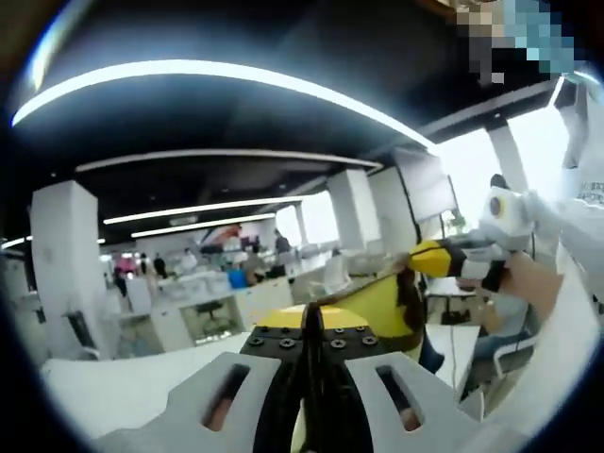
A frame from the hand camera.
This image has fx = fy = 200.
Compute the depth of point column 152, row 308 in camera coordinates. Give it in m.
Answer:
1.703 meters.
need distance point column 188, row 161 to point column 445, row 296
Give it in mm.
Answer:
3302 millimeters.
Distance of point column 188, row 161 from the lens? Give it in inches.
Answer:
99.3 inches.
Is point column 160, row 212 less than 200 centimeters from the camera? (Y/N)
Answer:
N.
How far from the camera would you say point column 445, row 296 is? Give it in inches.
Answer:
29.9 inches.
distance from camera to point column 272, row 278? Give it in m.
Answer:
2.804 meters.
